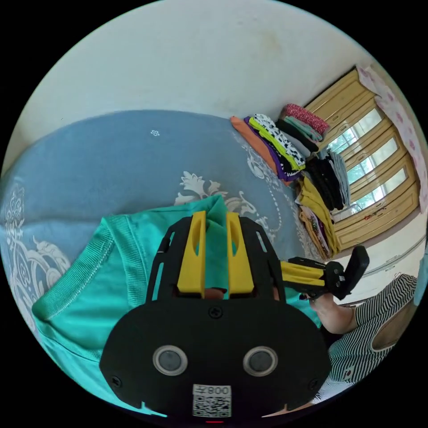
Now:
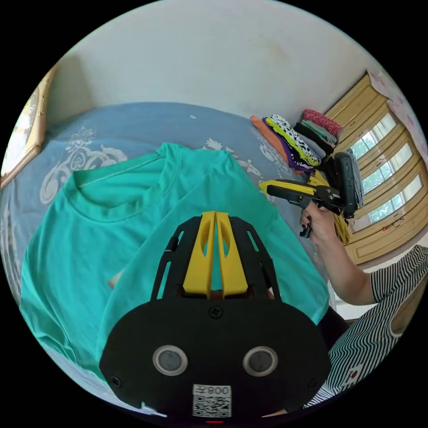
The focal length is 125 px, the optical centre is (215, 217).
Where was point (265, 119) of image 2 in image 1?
[247, 119]
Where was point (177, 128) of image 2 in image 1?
[130, 165]
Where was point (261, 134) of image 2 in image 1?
[245, 141]
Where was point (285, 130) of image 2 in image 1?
[273, 135]
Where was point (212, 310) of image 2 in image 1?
on the gripper
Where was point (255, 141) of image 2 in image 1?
[241, 153]
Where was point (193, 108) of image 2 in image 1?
[156, 116]
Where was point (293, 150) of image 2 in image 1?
[282, 158]
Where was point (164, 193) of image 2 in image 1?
hidden
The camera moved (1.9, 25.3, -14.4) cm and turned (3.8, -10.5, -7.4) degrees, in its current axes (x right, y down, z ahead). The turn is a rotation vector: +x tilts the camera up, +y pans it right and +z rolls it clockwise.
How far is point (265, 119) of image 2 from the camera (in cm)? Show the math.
Match in image 1: (247, 119)
Lens distortion: too large to triangulate
Depth ~ 86.6 cm
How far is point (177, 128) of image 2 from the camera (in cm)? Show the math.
Match in image 1: (130, 165)
Lens distortion: too large to triangulate
Depth ~ 46.0 cm
